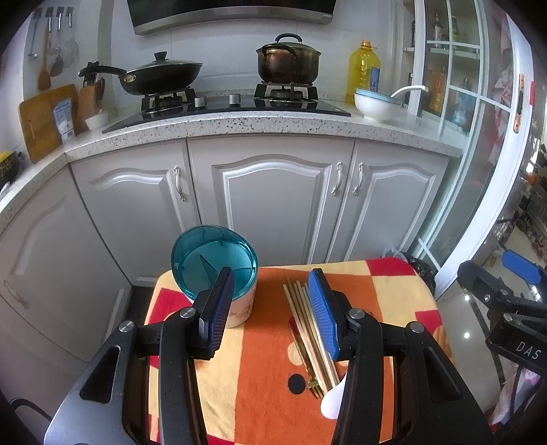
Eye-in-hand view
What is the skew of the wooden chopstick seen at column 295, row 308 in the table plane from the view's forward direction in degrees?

16 degrees

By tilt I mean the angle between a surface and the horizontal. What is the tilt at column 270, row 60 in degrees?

71 degrees

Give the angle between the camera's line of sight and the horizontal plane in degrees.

39 degrees

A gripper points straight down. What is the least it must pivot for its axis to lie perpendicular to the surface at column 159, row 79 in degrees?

54 degrees

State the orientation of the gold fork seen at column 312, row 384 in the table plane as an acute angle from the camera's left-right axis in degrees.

74 degrees

